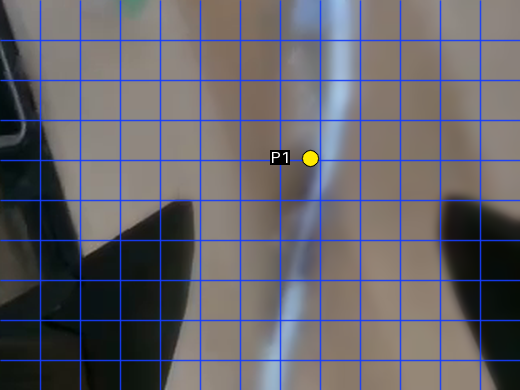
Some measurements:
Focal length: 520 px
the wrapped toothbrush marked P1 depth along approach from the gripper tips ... 6 cm
